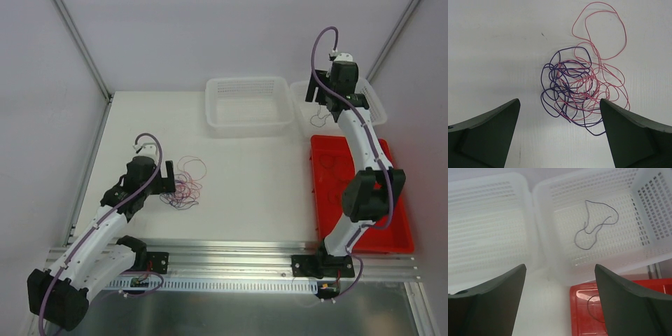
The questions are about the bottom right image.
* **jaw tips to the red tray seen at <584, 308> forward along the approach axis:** 3.8 centimetres
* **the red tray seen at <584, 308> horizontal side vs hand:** Right
